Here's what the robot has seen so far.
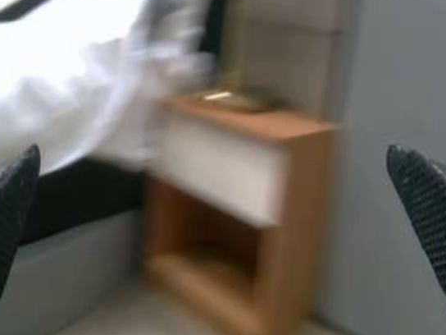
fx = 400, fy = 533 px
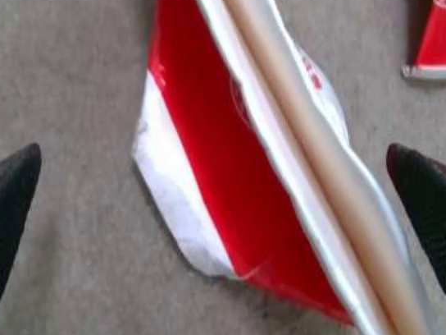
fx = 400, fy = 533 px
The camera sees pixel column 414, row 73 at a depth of 9.3 inches.
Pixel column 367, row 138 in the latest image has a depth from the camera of 8.4 inches.
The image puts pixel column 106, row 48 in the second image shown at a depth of 6.5 inches.
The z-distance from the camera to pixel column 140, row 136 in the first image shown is 42.0 inches.
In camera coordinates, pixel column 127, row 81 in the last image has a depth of 6.5 inches.
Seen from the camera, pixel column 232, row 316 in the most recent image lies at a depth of 6.4 inches.
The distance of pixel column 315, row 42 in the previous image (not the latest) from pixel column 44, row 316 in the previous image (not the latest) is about 34.7 inches.
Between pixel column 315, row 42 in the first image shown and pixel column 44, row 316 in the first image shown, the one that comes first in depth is pixel column 44, row 316 in the first image shown.
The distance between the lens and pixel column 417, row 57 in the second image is 9.4 inches.
